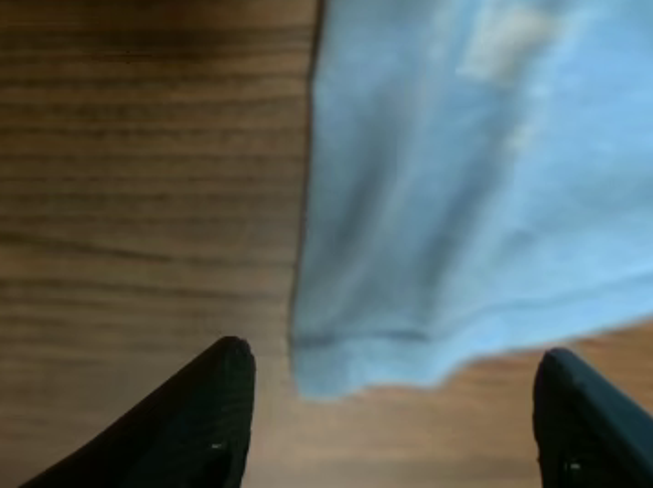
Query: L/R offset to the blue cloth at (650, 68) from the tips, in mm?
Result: right 62
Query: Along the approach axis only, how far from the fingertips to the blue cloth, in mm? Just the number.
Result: 68
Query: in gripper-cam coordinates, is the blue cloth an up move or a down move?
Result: up
